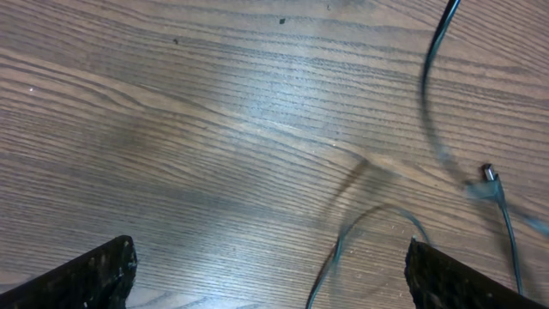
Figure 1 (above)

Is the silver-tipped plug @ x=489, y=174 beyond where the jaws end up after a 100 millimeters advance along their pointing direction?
yes

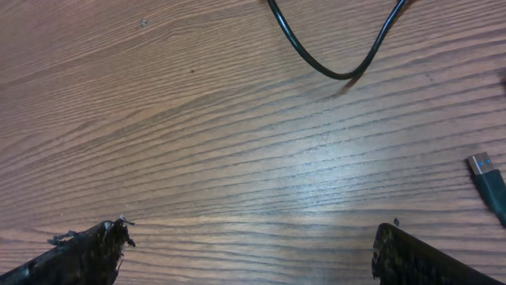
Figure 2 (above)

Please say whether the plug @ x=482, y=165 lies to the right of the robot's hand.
yes

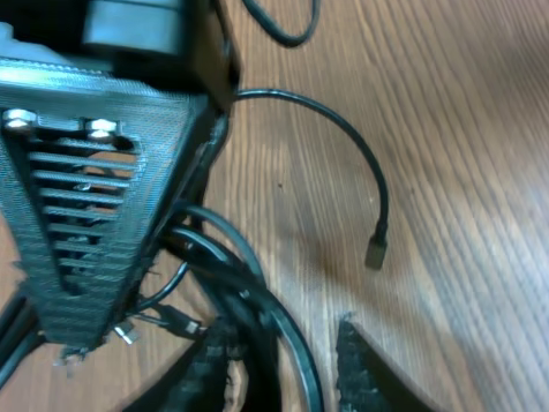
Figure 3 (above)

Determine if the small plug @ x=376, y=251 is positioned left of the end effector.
no

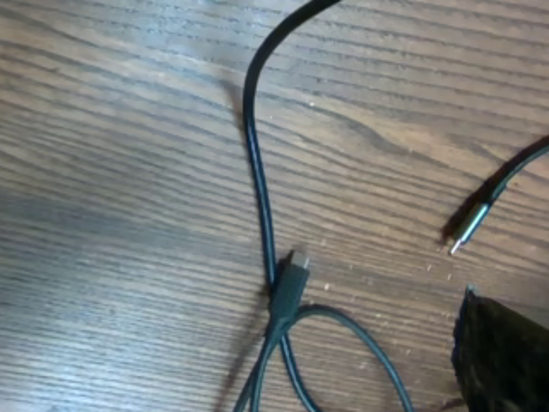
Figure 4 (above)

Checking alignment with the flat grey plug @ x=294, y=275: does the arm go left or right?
right

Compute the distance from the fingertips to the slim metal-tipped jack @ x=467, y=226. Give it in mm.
218

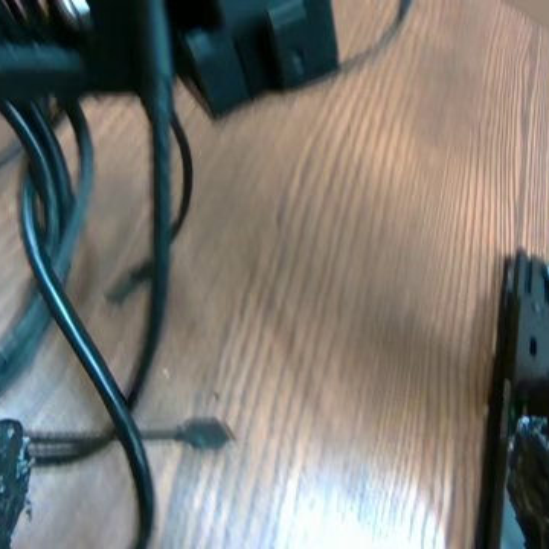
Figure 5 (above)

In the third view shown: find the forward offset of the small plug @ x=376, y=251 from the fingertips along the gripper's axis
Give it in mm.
185

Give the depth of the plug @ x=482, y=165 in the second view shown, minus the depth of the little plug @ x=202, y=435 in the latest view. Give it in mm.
-117

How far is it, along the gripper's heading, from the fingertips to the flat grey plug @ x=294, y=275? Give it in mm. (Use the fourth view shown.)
127

